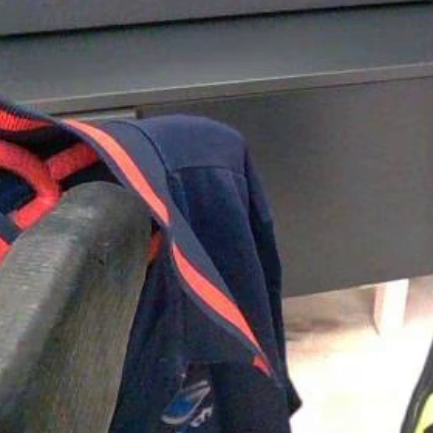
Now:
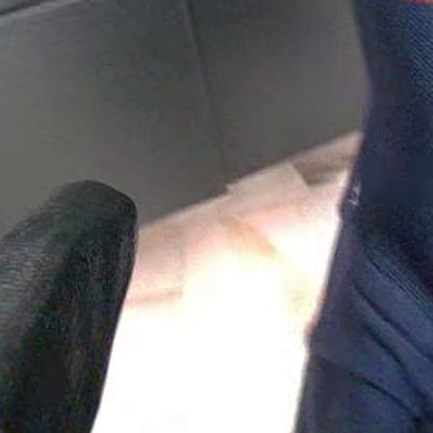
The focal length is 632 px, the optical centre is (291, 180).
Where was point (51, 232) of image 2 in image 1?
on the gripper
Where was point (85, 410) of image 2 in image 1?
on the gripper
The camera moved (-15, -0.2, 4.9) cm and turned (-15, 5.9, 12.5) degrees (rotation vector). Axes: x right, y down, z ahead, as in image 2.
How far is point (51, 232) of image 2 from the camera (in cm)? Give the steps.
Same point in image 1: it moves with the camera, so can't triangulate
Depth by eye ≈ 7.3 cm
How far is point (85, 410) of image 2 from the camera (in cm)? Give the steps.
Same point in image 1: it moves with the camera, so can't triangulate
Depth by eye ≈ 7.4 cm
